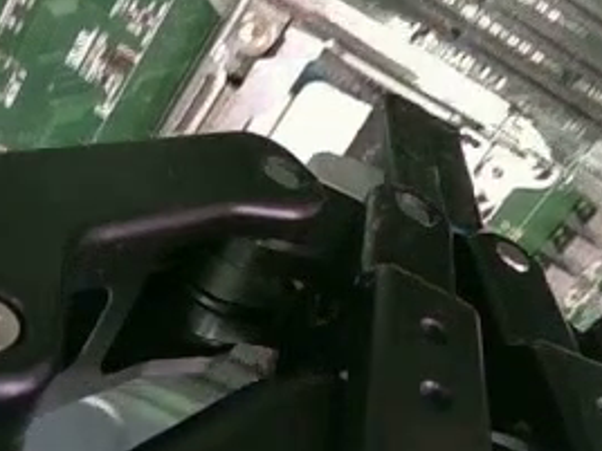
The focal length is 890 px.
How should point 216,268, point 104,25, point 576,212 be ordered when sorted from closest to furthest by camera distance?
point 216,268, point 104,25, point 576,212

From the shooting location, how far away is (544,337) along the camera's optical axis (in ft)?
0.353

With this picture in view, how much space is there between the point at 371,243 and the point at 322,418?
0.099 feet

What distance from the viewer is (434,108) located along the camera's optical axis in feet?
0.716

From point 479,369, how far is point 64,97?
0.518 feet

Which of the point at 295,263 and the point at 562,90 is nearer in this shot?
the point at 295,263

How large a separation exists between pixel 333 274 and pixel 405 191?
0.021m

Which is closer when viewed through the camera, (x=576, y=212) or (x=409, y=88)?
(x=409, y=88)

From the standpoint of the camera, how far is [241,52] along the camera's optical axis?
8.23 inches

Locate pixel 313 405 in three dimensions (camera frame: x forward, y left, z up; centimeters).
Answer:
(8.5, -0.1, -1.7)

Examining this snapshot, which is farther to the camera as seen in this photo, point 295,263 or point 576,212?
point 576,212

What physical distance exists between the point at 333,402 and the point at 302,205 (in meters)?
0.029

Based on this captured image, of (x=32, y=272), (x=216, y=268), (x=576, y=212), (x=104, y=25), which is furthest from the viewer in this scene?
(x=576, y=212)

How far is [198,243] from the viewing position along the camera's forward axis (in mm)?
102

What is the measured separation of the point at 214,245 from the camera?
105 mm

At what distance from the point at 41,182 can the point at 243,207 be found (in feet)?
0.076

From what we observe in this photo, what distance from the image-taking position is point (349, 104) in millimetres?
213

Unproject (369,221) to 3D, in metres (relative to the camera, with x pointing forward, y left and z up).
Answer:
(0.114, -0.009, 0.001)

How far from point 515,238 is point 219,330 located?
0.149m

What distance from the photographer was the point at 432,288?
0.100m

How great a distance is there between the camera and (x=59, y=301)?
78 mm

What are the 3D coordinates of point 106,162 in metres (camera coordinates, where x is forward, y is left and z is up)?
(0.098, 0.021, 0.007)

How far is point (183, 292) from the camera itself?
4.25 inches
